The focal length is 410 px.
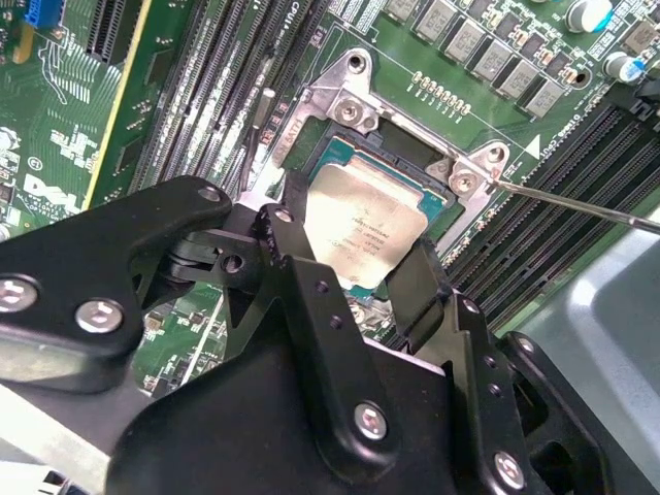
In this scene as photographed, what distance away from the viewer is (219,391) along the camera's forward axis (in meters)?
0.06

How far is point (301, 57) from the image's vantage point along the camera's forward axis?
0.13 meters

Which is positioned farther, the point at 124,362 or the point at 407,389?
the point at 407,389

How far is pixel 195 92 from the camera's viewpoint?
0.430 ft

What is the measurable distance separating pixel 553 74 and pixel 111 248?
13.2cm

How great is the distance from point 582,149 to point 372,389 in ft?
0.39

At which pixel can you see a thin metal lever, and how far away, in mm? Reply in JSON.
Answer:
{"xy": [578, 203], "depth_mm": 111}

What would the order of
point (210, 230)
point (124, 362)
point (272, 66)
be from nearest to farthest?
point (124, 362) → point (210, 230) → point (272, 66)

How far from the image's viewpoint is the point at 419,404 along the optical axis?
0.262ft

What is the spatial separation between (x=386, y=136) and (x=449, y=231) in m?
0.04

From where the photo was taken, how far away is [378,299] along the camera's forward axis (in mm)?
174

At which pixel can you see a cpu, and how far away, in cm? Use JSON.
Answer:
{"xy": [356, 229], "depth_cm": 14.6}

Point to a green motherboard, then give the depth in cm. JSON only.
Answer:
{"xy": [62, 103], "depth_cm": 13.6}

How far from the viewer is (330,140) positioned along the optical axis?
136 millimetres

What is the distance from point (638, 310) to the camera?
0.14 metres

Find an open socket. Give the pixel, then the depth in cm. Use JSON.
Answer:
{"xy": [328, 103], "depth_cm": 13.2}

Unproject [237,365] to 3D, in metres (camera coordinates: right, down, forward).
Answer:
(-0.015, 0.021, 0.069)

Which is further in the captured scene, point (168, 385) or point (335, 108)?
point (168, 385)

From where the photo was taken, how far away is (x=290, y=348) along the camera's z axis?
0.08 metres

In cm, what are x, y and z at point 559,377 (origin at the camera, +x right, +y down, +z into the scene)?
(5.9, 3.4, 10.3)

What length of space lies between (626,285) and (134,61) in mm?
178
